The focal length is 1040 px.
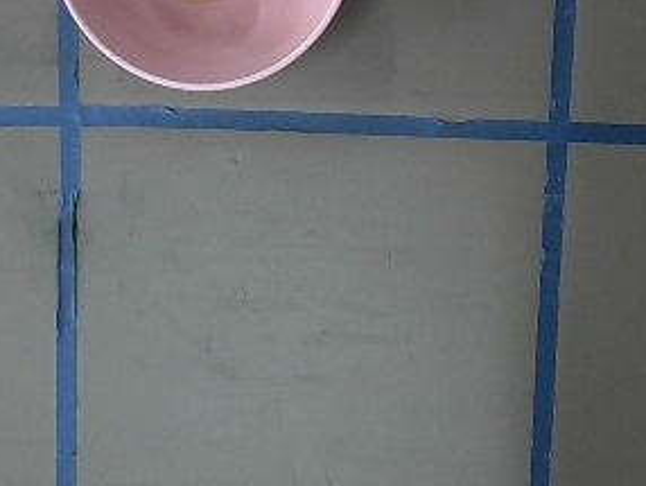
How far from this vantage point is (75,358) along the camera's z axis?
542 mm

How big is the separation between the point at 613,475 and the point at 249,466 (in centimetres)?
18.1

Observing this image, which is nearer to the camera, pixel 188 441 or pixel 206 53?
pixel 206 53

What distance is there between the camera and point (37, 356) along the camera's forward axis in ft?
1.788

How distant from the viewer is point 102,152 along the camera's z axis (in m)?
0.526

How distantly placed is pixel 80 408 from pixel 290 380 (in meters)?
0.110

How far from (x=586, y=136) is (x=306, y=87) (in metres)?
0.137

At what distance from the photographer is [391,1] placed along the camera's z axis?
0.495 meters

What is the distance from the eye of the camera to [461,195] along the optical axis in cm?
50.3

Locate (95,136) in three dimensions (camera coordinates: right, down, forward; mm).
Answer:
(-112, -53, 525)

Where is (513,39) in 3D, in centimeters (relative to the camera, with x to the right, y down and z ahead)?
(9.1, -9.7, 48.9)

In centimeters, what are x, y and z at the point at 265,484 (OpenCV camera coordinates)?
(-2.9, 12.2, 53.8)

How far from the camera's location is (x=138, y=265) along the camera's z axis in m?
0.531

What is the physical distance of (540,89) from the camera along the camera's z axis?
0.491 metres

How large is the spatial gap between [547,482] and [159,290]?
0.216 metres

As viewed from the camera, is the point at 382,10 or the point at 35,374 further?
the point at 35,374

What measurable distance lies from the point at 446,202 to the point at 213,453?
17.4 cm

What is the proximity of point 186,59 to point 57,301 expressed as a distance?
5.74 inches

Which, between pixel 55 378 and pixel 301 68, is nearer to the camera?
pixel 301 68

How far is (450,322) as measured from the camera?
0.513 m

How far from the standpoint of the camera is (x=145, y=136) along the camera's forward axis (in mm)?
522
